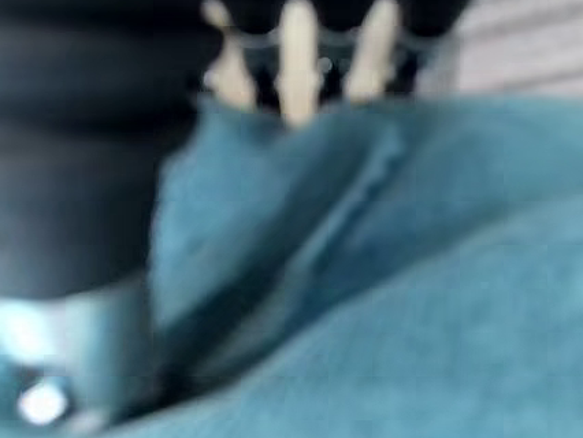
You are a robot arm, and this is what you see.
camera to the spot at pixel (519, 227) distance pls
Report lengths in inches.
3.0in
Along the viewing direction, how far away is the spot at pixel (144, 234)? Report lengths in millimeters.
71mm
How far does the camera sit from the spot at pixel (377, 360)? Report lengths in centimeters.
6.5cm
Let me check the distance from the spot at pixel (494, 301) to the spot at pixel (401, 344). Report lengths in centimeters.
1.6cm
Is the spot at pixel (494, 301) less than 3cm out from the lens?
no
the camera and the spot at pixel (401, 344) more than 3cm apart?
yes
